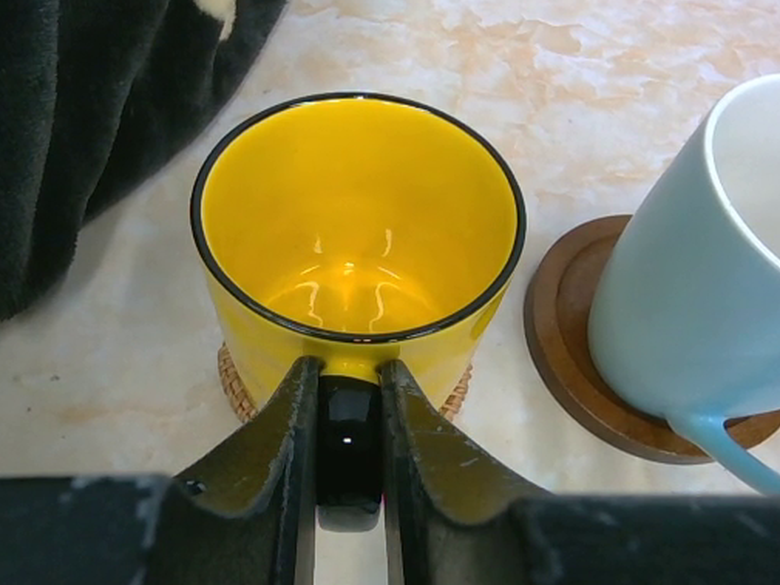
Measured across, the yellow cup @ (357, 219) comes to 0.08 m.
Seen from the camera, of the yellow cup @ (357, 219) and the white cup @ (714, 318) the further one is the yellow cup.
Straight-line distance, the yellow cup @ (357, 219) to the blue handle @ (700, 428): 0.13 m.
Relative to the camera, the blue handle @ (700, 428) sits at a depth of 0.20 m.
